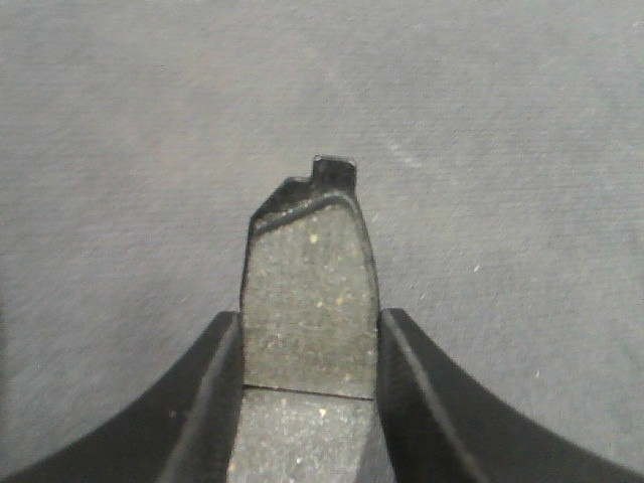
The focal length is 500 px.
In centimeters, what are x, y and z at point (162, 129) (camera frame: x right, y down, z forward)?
(-5.2, -3.2, 17.6)

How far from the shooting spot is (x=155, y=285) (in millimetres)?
161

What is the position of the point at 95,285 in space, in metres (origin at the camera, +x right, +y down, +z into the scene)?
(-0.067, 0.021, 0.157)

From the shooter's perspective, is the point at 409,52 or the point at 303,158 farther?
the point at 409,52

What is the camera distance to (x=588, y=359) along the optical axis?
0.626ft

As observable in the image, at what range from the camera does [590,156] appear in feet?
0.716

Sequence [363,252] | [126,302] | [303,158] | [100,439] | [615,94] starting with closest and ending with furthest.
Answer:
[100,439] < [363,252] < [126,302] < [303,158] < [615,94]

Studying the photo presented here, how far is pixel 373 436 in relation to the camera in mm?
165

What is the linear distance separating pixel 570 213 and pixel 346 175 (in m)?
0.133

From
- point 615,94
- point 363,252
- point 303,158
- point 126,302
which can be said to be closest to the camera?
point 363,252

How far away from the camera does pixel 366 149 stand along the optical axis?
19.3 cm

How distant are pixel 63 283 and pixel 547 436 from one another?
13.9 centimetres

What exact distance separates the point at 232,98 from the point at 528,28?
0.469 feet

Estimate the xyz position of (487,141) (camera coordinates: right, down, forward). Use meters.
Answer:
(0.074, -0.033, 0.208)

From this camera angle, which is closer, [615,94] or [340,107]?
[340,107]

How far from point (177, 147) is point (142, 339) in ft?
0.217

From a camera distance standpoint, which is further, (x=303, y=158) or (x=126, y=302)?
(x=303, y=158)

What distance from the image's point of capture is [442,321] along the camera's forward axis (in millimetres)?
182

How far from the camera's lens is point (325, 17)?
0.669ft

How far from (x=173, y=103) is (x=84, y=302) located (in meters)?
0.075

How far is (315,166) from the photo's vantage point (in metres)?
0.122

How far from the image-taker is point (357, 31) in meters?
0.206

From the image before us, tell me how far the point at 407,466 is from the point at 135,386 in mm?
93
